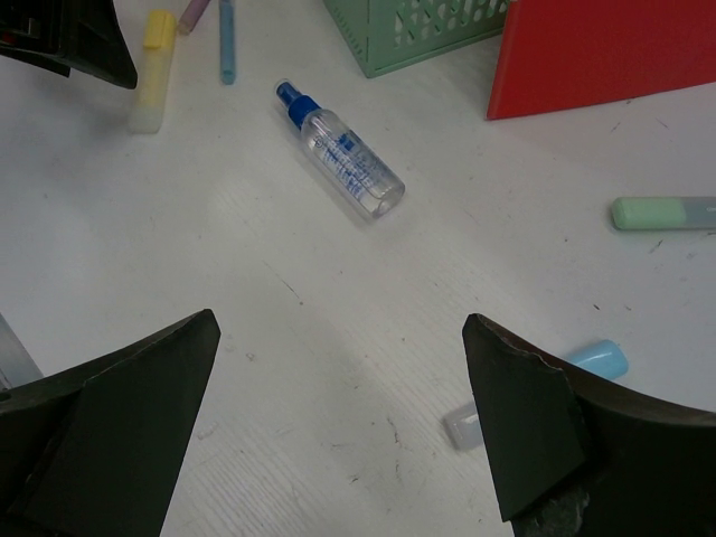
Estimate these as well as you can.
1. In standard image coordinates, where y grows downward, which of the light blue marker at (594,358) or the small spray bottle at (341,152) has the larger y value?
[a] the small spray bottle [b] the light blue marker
[b]
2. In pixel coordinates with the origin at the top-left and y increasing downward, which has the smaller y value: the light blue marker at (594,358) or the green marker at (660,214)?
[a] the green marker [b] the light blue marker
[a]
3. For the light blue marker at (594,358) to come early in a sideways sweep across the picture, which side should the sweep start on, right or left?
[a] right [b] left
[a]
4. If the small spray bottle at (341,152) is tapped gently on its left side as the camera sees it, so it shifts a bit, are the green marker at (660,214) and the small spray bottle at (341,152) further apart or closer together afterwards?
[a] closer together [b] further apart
[a]
